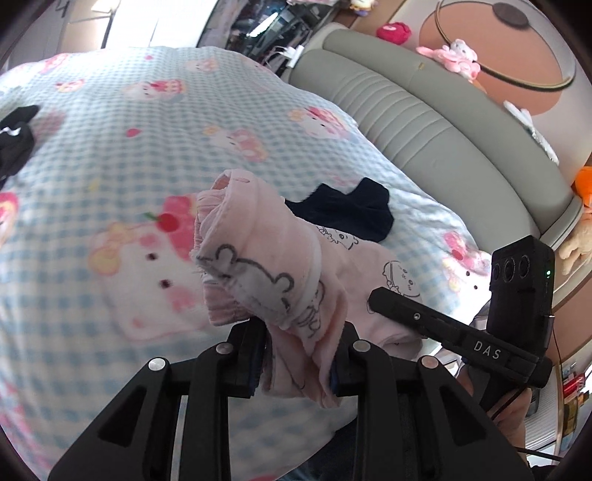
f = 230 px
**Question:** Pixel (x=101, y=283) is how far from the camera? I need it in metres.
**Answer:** 0.171 metres

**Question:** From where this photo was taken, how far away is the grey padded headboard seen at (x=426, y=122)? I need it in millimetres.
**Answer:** 614 millimetres

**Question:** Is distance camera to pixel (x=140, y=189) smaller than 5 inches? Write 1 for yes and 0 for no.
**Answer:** 0

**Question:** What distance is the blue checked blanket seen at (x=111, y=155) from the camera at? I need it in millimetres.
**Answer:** 276 millimetres

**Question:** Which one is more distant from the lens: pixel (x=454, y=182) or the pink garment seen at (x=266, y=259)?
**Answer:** Pixel (x=454, y=182)

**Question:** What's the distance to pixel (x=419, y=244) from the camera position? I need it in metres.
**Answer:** 0.363 metres

